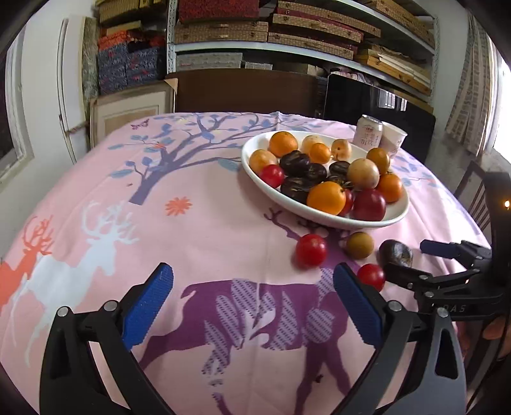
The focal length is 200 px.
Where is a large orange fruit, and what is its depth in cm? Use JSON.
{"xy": [327, 196], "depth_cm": 17.5}
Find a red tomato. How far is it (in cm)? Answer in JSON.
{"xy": [311, 247], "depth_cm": 15.4}
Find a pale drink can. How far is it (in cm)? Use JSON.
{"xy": [369, 128], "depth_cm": 35.0}
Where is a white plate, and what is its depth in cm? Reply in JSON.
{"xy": [284, 200], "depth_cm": 18.5}
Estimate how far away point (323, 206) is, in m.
0.18
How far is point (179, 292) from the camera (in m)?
0.14
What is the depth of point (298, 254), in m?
0.16
